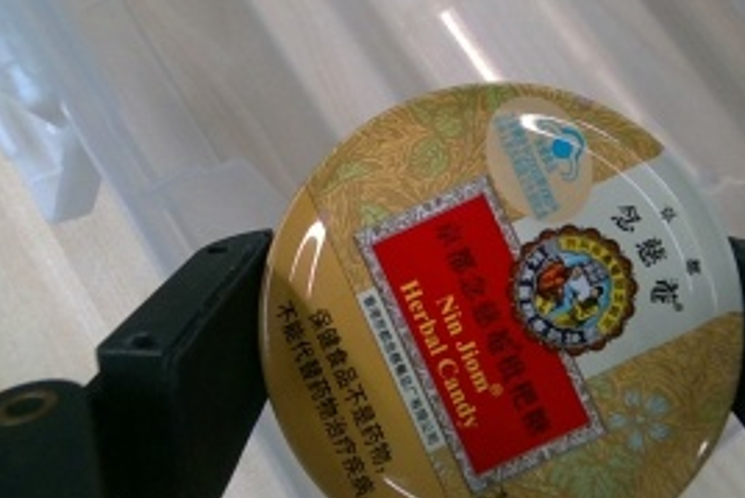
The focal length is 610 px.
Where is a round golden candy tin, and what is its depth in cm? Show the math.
Position in the image: (501, 299)
Edges: (262, 318), (740, 318)
Span in the image = 740 − 262 = 478 px
Real span ≈ 5.9 cm
Depth = focal length × real span ÷ span in the image = 610 × 5.9 ÷ 478 = 7.5 cm
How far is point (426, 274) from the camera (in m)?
0.074
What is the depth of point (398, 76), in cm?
23.1
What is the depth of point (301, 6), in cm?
23.5
